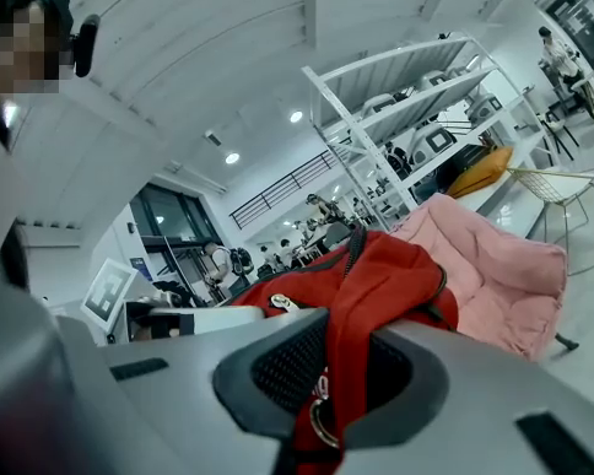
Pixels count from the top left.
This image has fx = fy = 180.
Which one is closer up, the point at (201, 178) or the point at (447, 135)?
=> point at (447, 135)
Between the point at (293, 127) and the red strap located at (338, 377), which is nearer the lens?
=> red strap located at (338, 377)
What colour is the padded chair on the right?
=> The padded chair is pink.
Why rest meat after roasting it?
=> Resting lets the juices settle so that less runs out when the meat is cut.
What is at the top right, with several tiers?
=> A white metal shelving rack
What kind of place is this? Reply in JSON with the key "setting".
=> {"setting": "large indoor workspace"}
